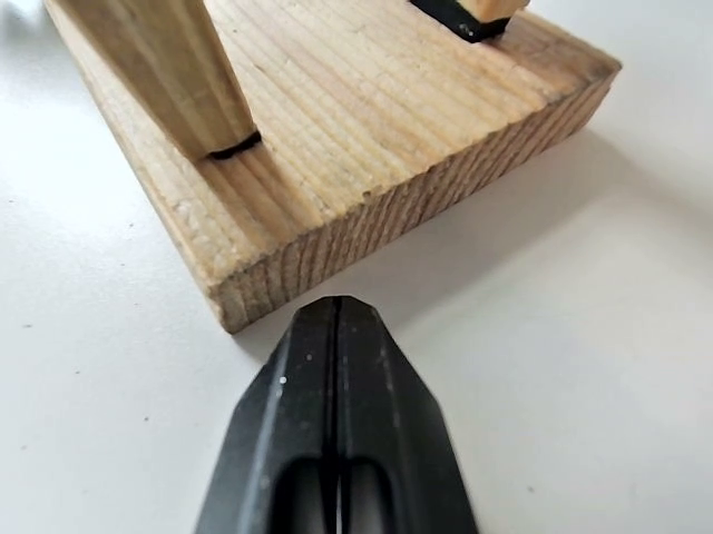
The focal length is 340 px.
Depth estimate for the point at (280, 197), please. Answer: The camera is 0.086 m from the point at (280, 197).
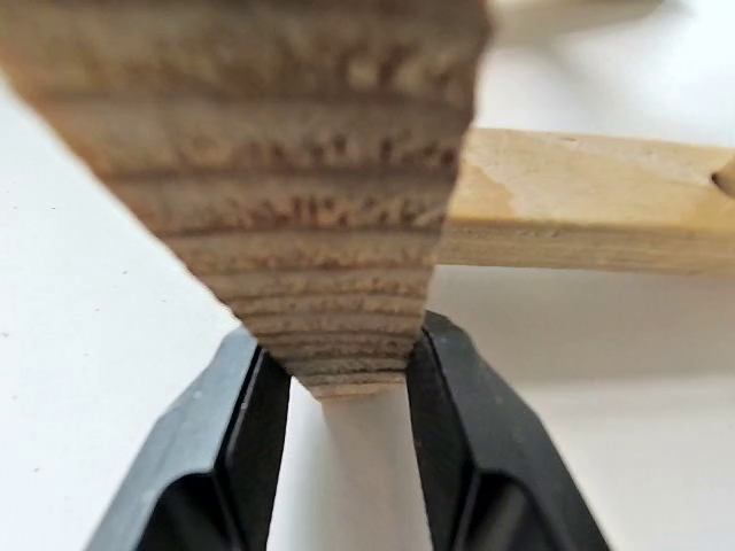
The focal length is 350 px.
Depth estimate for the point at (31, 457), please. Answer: The camera is 0.094 m from the point at (31, 457).
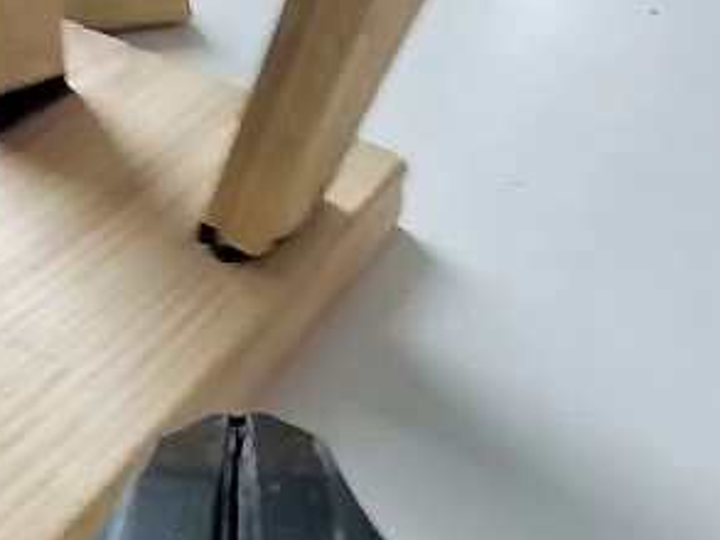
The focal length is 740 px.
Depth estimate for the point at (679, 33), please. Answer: The camera is 0.366 m from the point at (679, 33).
